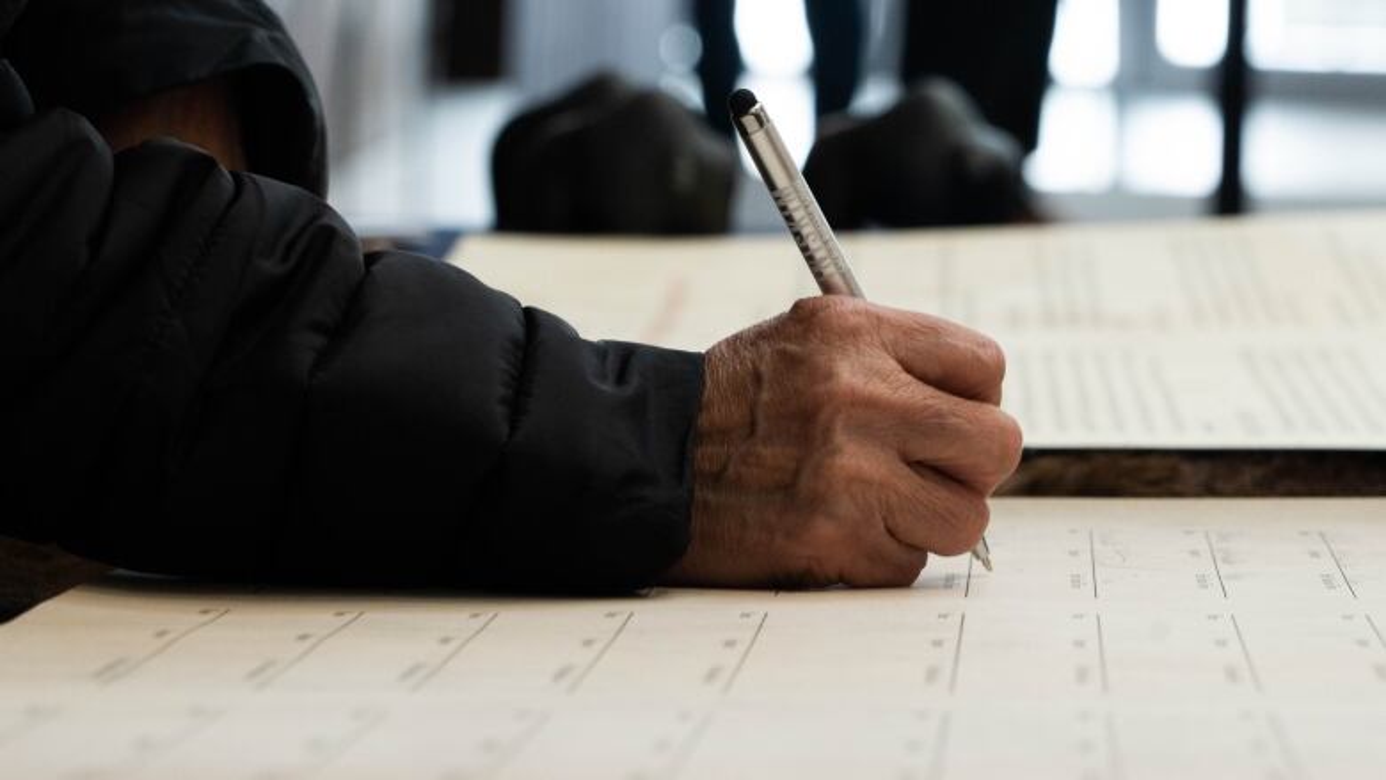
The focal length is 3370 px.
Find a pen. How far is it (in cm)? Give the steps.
Pixel: (802, 214)
Endpoints: (738, 89), (990, 569)
Span in pixels = sqrt((990 - 738)**2 + (569 - 89)**2) = 542 px
Actual span ~ 13.6 cm
Depth = focal length * actual span / span in pixels = 3370 * 13.6 / 542 = 84.6 cm
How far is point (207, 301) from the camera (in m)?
0.783
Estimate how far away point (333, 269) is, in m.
0.808
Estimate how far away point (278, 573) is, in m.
0.806
